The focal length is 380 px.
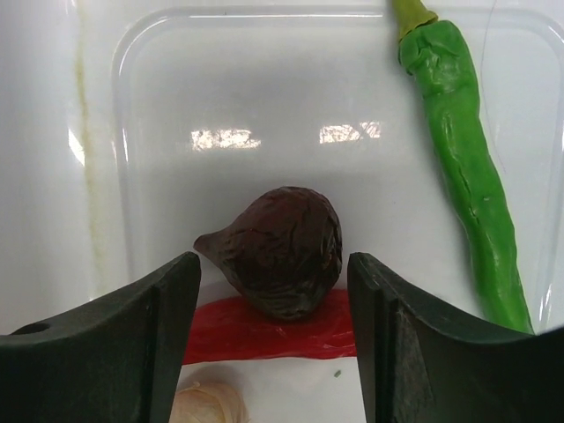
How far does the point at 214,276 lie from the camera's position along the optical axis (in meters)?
0.178

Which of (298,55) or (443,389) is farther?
(298,55)

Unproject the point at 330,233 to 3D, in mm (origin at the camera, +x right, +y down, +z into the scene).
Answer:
(18, 8, 141)

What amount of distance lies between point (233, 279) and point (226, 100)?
75 millimetres

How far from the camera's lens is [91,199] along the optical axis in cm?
17.1

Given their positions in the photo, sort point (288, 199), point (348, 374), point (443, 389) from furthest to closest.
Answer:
point (348, 374)
point (288, 199)
point (443, 389)

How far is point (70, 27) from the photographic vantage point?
0.514 ft

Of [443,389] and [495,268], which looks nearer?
[443,389]

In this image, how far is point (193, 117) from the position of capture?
164mm

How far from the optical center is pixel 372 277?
112mm

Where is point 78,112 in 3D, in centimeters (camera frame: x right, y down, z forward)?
(-8.6, -4.2, 16.4)

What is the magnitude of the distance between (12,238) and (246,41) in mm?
138

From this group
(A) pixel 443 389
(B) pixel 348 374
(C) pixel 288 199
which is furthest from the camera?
(B) pixel 348 374

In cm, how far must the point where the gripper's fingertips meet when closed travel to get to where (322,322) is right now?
3.5

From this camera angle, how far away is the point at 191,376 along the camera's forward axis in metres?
0.189

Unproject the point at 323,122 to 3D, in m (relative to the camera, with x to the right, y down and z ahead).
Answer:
(0.018, -0.038, 0.164)

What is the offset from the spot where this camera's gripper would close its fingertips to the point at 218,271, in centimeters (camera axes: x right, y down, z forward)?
(-2.6, 0.9, 2.8)

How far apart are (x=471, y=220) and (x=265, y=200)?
0.087 meters

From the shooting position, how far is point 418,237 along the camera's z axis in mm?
174

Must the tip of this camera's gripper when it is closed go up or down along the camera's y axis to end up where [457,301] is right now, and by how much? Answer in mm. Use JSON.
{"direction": "down", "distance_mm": 25}

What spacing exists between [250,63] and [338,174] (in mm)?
60

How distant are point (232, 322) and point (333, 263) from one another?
0.053 metres

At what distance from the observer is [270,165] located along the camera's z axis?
168mm

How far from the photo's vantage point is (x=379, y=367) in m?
0.102

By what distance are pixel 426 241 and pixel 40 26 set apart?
0.617 ft

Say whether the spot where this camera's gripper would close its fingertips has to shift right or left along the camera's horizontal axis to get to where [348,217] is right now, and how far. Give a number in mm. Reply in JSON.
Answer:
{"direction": "right", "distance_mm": 34}
